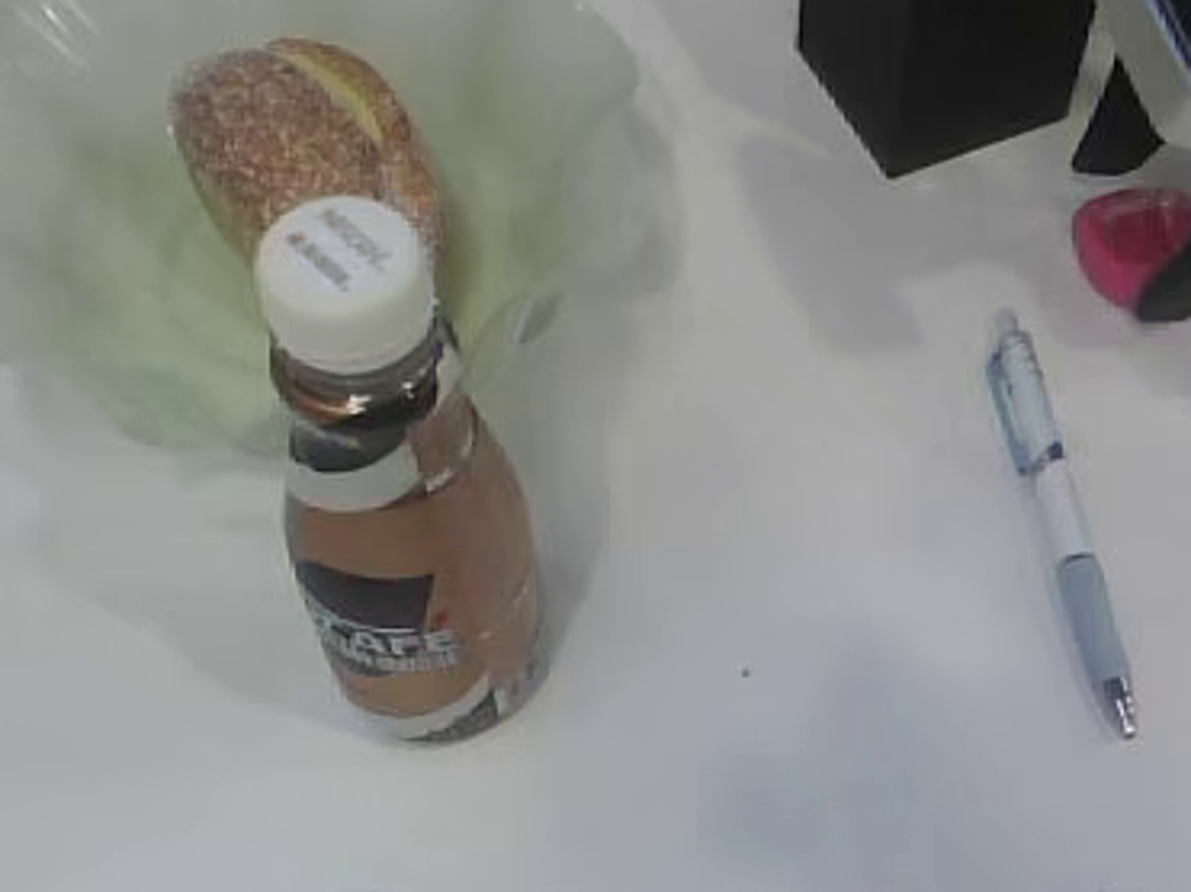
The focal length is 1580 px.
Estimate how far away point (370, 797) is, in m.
0.418
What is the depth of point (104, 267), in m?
0.498
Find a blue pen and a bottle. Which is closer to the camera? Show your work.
Blue pen: at (1016, 386), depth ≈ 48.1 cm
Bottle: at (409, 540), depth ≈ 34.6 cm
Comparison: 34.6 < 48.1
Closer: bottle
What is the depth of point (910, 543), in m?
0.463
